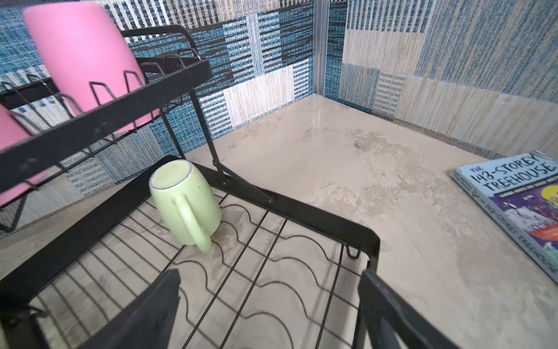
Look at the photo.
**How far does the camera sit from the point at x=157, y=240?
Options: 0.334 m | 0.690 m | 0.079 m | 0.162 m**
0.334 m

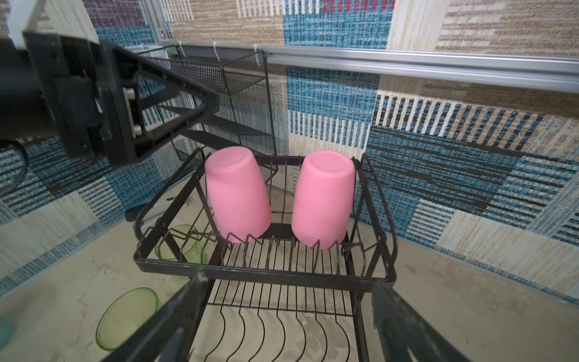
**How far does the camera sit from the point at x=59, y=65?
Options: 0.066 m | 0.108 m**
0.108 m

